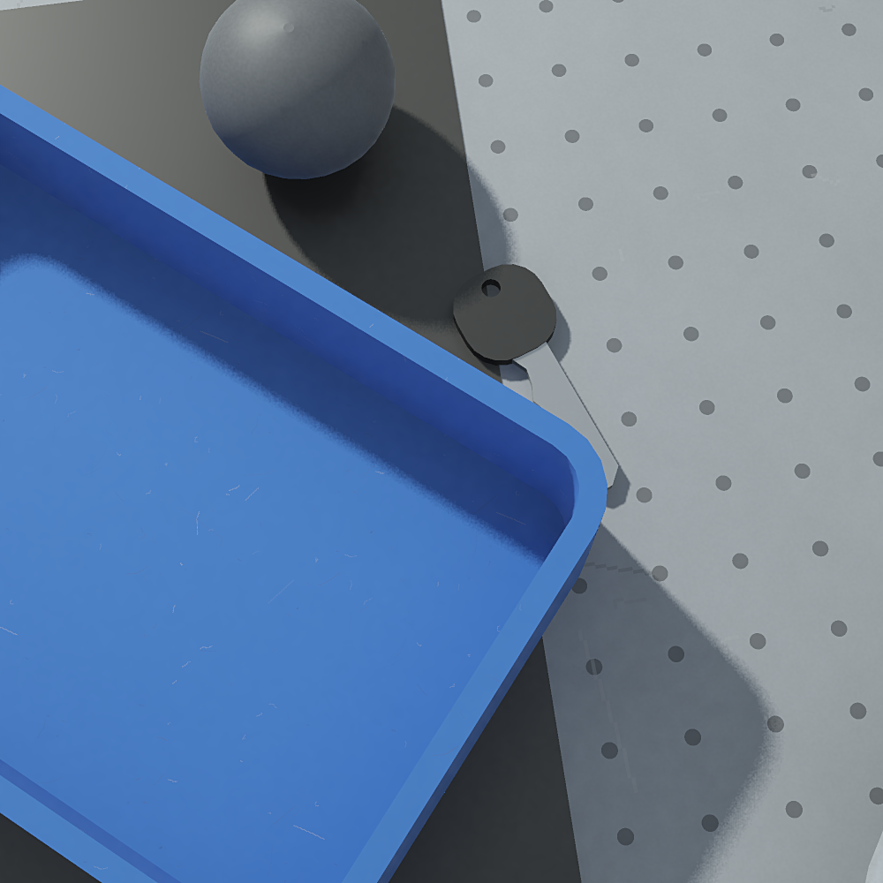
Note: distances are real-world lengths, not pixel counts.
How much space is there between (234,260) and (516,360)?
6.3cm

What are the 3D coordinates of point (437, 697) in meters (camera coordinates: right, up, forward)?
(-0.001, -0.049, 0.303)

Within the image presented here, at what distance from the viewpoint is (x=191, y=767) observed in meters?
0.299

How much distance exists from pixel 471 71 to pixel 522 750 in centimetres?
14.7

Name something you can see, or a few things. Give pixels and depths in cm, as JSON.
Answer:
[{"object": "key", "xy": [524, 343], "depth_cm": 32.4}]

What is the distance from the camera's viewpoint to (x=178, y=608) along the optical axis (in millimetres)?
308

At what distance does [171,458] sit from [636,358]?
9.7cm

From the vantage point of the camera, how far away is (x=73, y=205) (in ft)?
1.085

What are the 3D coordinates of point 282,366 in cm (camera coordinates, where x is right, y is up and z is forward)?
(-3.3, 1.5, 32.3)

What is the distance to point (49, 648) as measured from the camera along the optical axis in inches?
12.05

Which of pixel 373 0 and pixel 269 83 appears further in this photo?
pixel 373 0

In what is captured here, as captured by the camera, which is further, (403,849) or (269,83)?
(269,83)

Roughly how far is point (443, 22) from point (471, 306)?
0.069 m

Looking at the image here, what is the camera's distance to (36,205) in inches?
13.14

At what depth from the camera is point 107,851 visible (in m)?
0.263

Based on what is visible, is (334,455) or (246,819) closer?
(246,819)

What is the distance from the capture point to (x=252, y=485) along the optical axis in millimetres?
315

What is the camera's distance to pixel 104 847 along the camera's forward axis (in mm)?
263
